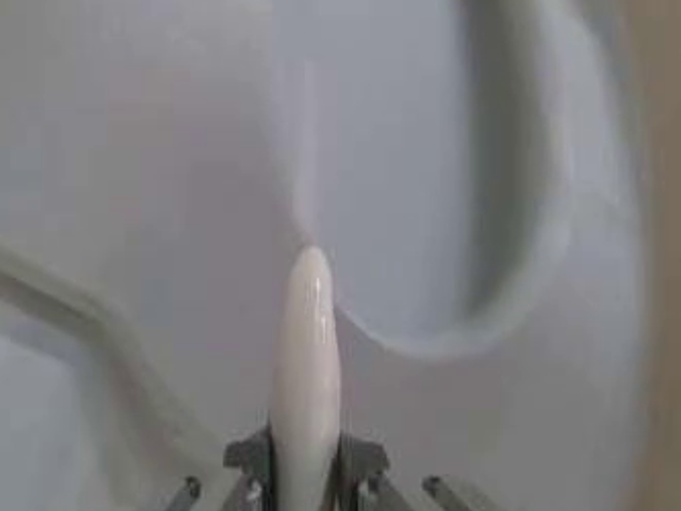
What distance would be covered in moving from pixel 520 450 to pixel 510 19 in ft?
0.646

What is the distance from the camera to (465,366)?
32.6cm

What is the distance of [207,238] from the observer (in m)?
0.242

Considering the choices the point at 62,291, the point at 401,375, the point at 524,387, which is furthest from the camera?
the point at 524,387

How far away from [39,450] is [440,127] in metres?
0.273

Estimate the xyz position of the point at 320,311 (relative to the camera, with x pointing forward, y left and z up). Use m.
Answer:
(0.189, 0.007, -0.012)

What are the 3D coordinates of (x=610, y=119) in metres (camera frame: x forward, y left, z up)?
(0.432, -0.168, 0.064)

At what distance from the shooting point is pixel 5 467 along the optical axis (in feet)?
0.738

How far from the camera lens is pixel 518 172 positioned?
15.35 inches

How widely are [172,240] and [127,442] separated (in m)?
0.063

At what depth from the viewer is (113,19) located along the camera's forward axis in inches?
8.76

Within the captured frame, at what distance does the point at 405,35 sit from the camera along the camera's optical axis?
1.355 ft

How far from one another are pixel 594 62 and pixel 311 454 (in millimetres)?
339

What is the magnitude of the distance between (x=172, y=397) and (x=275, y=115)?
0.090 metres

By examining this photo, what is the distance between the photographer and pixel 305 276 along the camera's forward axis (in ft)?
0.638

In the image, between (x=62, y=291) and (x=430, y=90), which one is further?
(x=430, y=90)

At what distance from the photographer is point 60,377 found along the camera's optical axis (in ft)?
0.758

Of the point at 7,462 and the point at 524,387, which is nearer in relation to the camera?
the point at 7,462

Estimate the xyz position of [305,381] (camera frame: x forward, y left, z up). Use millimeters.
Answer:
(184, 10, -26)

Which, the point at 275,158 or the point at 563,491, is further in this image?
the point at 563,491

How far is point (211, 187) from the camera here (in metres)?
0.240

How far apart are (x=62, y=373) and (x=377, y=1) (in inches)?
10.11

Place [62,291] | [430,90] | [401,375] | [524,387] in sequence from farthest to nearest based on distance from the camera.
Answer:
[430,90] > [524,387] > [401,375] > [62,291]
